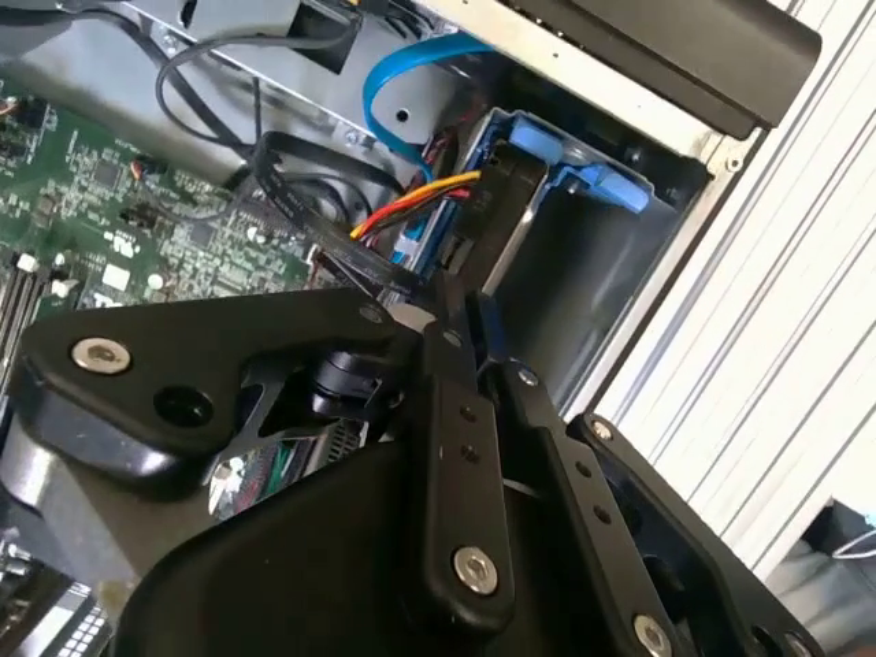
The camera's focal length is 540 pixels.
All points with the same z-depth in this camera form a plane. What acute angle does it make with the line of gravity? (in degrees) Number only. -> 73
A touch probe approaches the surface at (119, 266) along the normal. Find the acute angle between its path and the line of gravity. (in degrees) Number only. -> 3
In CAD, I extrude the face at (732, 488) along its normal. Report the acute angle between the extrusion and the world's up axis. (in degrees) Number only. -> 0
